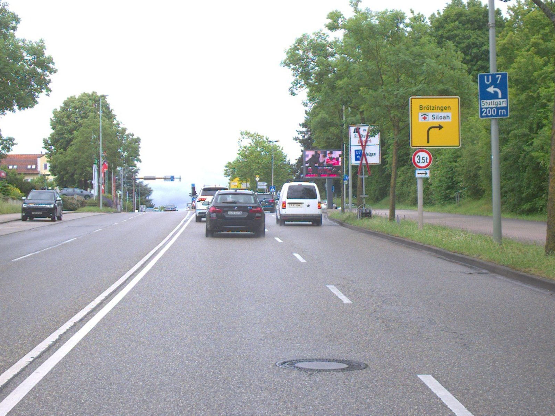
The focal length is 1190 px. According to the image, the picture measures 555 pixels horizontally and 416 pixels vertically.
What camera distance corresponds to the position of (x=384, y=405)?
8.37 m

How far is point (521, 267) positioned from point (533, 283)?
1833mm

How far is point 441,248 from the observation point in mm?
28646

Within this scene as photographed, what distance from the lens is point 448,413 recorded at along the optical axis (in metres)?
8.17

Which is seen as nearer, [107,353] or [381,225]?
[107,353]

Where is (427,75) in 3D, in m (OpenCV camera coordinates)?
(5.05, -4.42, 40.03)

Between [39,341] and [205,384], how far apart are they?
310 cm

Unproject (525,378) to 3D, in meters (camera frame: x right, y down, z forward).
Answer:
(2.04, 1.39, 9.84)

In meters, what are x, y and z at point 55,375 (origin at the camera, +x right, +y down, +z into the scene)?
(-1.80, 1.35, 9.61)

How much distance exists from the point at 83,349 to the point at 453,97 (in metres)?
25.7

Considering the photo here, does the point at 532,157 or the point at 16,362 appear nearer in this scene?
the point at 16,362

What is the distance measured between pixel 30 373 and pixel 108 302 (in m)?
5.99

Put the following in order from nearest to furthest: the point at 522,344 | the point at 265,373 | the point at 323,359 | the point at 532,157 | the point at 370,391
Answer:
the point at 370,391, the point at 265,373, the point at 323,359, the point at 522,344, the point at 532,157

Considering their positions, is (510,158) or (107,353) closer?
(107,353)

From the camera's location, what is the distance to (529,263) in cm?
2090

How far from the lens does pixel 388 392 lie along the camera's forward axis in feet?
29.1

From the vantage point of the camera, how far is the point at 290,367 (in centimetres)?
1040

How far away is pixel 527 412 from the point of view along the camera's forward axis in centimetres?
821

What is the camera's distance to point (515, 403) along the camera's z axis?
8.58 metres

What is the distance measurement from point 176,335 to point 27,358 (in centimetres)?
198

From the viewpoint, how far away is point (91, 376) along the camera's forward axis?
952 centimetres

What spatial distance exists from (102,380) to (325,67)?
40.9m

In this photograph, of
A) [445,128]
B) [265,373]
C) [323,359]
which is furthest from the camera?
[445,128]
